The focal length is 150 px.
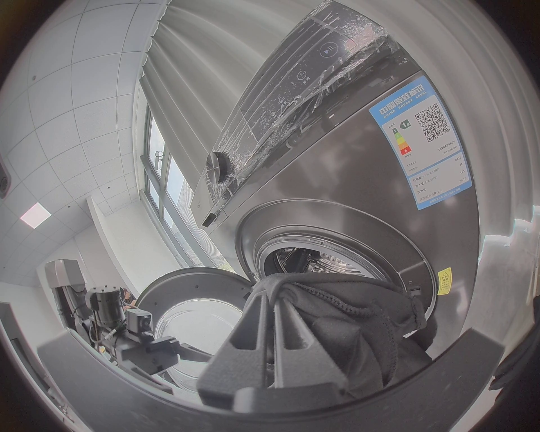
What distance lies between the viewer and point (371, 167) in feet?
0.40

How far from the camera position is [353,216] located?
16.0 cm

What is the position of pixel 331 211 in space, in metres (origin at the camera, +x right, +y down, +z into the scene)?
(0.077, -0.005, 0.175)

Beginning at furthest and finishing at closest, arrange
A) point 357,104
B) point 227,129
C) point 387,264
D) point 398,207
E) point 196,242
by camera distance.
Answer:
point 196,242, point 227,129, point 387,264, point 398,207, point 357,104

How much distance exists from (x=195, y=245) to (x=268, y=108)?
9.155 feet

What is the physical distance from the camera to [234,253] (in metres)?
0.41

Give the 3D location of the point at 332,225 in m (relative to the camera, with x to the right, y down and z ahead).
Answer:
(0.084, 0.014, 0.188)

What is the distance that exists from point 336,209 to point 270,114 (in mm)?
137

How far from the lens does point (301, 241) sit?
0.752ft

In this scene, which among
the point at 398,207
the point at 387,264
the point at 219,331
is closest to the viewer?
the point at 398,207

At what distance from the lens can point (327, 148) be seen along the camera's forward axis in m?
0.14

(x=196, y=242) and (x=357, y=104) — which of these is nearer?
(x=357, y=104)

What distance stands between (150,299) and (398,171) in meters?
0.54

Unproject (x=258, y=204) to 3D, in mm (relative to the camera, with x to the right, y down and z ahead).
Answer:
(-20, -19, 241)

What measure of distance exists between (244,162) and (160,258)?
372.9 cm

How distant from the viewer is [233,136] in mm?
203

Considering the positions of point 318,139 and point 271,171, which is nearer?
point 318,139

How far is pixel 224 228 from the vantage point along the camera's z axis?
0.36 meters

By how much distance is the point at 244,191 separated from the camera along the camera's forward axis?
244mm

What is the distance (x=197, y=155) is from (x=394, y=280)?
1141 mm

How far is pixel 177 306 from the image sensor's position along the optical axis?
0.31 meters

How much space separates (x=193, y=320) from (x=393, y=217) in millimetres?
478

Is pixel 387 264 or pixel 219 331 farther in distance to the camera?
pixel 219 331
